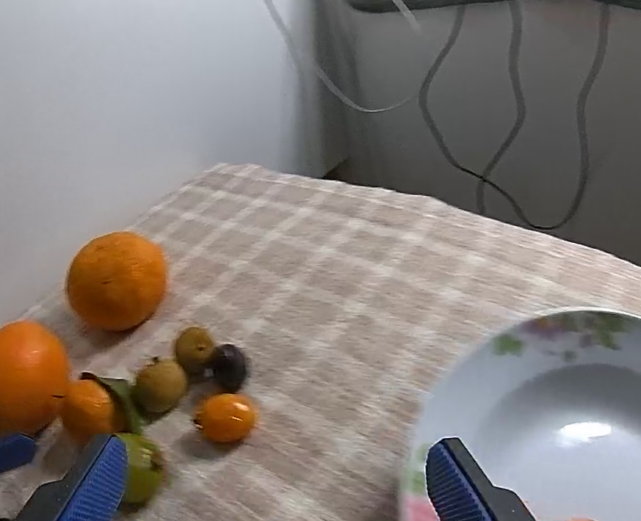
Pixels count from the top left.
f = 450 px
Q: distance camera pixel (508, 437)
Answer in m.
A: approximately 0.176 m
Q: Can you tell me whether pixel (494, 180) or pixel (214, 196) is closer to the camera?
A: pixel (214, 196)
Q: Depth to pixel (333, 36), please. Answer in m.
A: approximately 0.611 m
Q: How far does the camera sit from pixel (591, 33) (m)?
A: approximately 0.393 m
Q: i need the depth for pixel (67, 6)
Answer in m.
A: approximately 0.315 m
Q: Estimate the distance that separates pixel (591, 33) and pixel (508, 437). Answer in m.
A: approximately 0.458 m
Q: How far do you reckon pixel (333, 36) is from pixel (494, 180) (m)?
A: approximately 0.306 m
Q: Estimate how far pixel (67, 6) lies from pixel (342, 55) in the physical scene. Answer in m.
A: approximately 0.408 m
